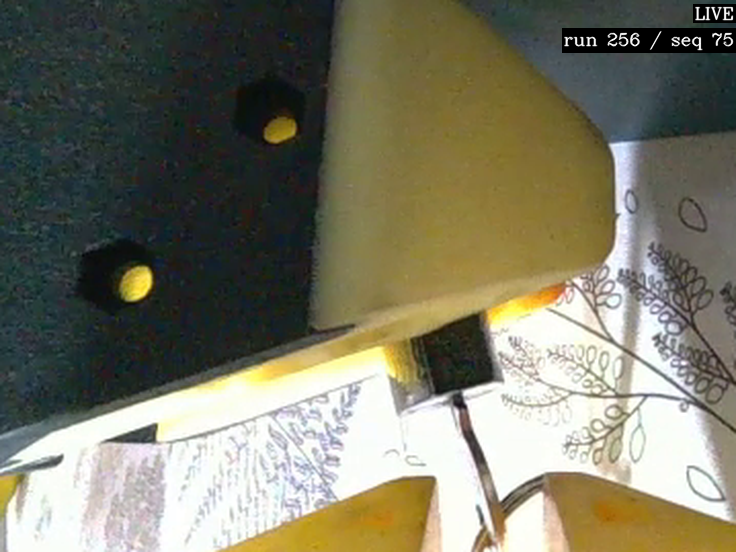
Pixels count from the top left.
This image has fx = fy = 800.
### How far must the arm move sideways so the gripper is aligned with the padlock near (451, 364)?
left by 4 mm

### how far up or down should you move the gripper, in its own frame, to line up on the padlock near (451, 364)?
up by 21 mm

